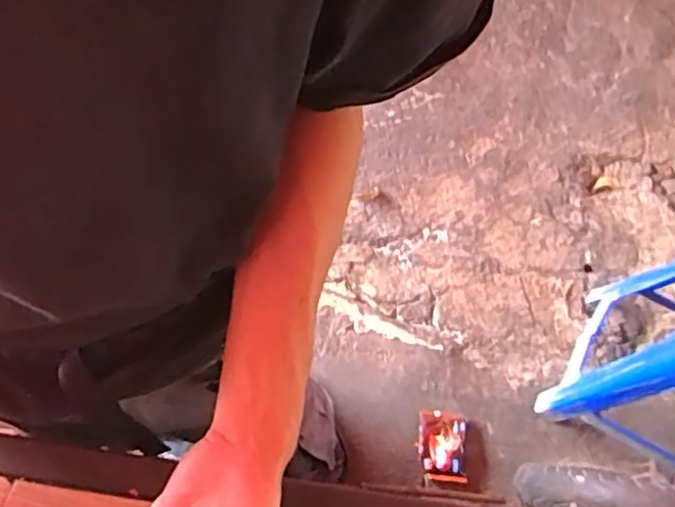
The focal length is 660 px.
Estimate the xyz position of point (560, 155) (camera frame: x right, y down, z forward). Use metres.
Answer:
(0.534, -0.235, 1.700)

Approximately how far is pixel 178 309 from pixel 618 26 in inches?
70.70

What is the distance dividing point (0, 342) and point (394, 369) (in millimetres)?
1118

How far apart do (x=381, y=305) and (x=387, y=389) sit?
0.626 feet

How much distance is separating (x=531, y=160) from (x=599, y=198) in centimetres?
18.2

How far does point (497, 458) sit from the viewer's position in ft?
4.646

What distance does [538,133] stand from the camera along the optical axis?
5.608ft

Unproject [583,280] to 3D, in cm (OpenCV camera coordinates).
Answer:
(55.8, 6.5, 159.9)

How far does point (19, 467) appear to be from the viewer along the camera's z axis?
0.511 m

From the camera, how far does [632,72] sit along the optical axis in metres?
1.838

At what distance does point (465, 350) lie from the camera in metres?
1.492

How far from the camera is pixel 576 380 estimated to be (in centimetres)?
138.9

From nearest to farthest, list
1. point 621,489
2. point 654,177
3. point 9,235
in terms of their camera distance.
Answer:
point 9,235 → point 621,489 → point 654,177

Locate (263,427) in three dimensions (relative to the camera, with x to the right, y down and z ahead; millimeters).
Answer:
(-49, 115, 424)

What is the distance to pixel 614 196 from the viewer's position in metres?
1.696

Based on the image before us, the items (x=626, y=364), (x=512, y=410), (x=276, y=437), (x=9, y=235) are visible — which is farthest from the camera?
(x=512, y=410)

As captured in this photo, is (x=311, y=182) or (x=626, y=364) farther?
(x=626, y=364)

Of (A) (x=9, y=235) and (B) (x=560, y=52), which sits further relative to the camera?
(B) (x=560, y=52)

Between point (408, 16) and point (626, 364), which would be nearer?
point (408, 16)

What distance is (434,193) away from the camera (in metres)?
1.636

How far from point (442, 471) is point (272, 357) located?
1055 millimetres

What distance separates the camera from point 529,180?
166.6cm

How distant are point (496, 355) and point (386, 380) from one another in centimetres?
25.4
